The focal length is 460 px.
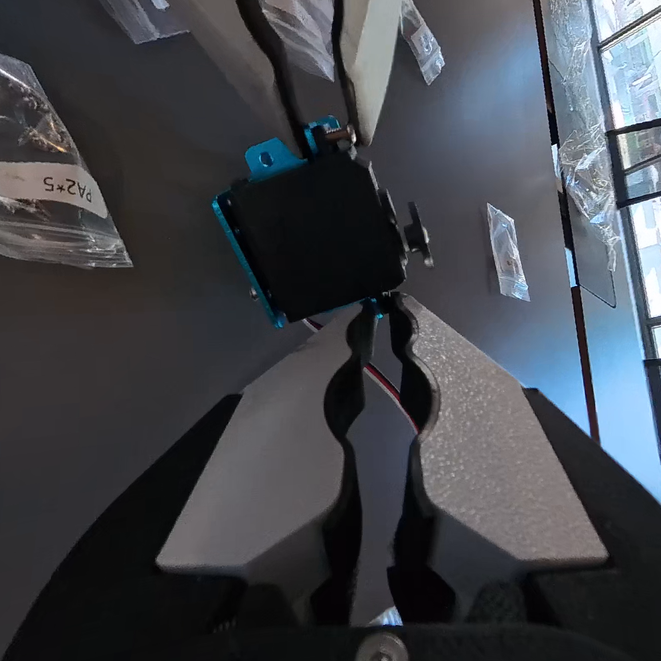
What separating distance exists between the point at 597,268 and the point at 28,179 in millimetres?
459

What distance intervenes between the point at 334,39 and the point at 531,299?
0.258 meters

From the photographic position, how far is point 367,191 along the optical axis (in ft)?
0.410

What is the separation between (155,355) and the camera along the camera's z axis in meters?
0.143

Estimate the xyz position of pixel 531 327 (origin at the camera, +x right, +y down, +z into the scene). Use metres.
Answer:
(0.143, -0.001, 0.307)

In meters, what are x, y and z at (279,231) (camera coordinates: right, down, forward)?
(-0.013, -0.027, 0.131)

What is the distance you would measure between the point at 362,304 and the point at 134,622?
0.088m

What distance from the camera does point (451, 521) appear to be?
6.7 centimetres

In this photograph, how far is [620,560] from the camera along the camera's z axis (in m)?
0.059

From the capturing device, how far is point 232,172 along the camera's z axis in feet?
0.578

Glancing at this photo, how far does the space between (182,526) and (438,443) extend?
0.142 feet

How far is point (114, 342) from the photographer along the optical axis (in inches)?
5.40

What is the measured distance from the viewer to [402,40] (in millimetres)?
275

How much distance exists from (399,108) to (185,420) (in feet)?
0.676

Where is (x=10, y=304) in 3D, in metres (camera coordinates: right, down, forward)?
(-0.077, -0.006, 0.125)

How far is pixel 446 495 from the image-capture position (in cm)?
7.1

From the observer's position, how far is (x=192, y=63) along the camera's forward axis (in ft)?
0.576
